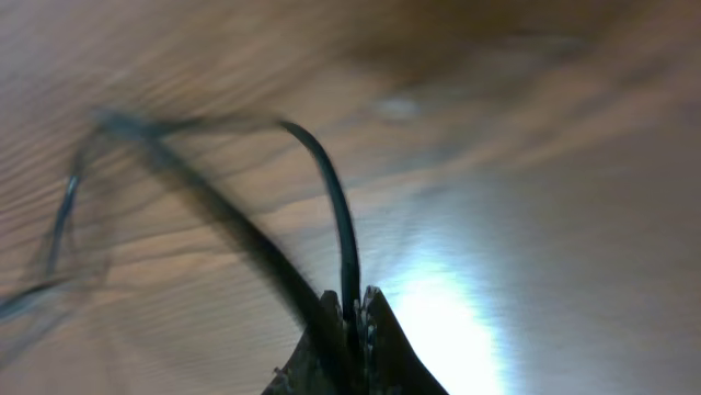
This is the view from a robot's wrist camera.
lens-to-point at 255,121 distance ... 189 mm
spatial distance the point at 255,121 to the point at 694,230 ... 206 mm
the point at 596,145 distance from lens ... 150 mm
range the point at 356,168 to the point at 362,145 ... 12 mm
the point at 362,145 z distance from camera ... 177 mm
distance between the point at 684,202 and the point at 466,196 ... 87 mm
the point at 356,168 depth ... 181 mm
